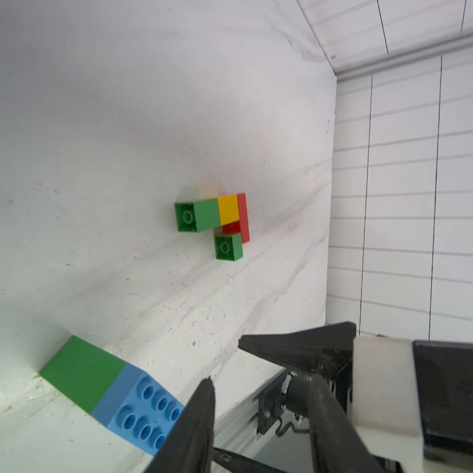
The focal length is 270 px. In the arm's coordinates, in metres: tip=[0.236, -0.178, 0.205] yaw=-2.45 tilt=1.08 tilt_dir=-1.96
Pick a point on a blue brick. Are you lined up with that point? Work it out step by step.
Blue brick: pixel (136, 409)
Going straight down, the gripper lands at: (31, 307)
Gap right in the picture ~ 0.019 m
Gap up in the picture ~ -0.049 m
Picture right, in the arm's axes = (cos(yaw), sin(yaw)) = (cos(-2.45), sin(-2.45)) = (-0.770, -0.638)
Picture up, in the arm's axes = (-sin(yaw), cos(yaw)) = (0.638, -0.770)
Move = gap right * picture right + gap up * picture up = 0.019 * (-0.770, -0.638) + (-0.049) * (0.638, -0.770) = (-0.046, 0.026) m
Goal = tip + move = (0.236, -0.178) + (-0.046, 0.026) = (0.190, -0.152) m
Length of the move = sqrt((-0.046)**2 + 0.026**2) = 0.053 m
Lined up (within 0.02 m)? 0.053 >= 0.02, so no
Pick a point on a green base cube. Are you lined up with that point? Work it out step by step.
Green base cube: pixel (197, 215)
Going straight down, the gripper lands at: (31, 307)
Gap right in the picture ~ 0.134 m
Gap up in the picture ~ 0.065 m
Picture right, in the arm's axes = (cos(yaw), sin(yaw)) = (cos(-2.45), sin(-2.45)) = (-0.770, -0.638)
Picture up, in the arm's axes = (-sin(yaw), cos(yaw)) = (0.638, -0.770)
Move = gap right * picture right + gap up * picture up = 0.134 * (-0.770, -0.638) + 0.065 * (0.638, -0.770) = (-0.062, -0.136) m
Goal = tip + move = (0.236, -0.178) + (-0.062, -0.136) = (0.174, -0.314) m
Length of the move = sqrt((-0.062)**2 + (-0.136)**2) = 0.149 m
Lined up (within 0.02 m)? 0.149 >= 0.02, so no
